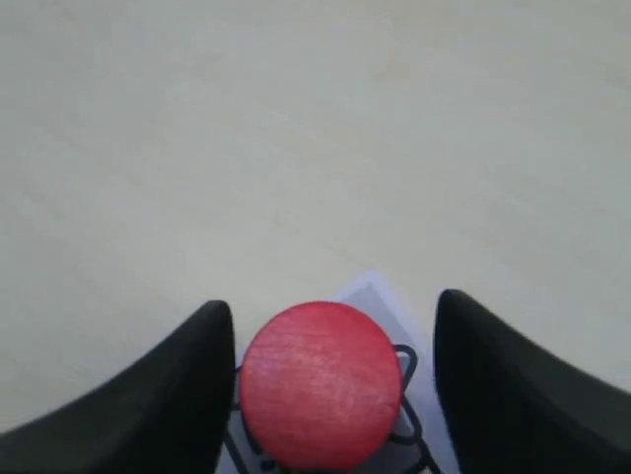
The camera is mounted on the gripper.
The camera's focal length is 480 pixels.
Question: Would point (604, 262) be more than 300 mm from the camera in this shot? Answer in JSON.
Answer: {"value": false}

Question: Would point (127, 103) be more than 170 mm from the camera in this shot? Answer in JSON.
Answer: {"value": true}

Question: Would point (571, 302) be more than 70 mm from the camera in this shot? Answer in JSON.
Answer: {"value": true}

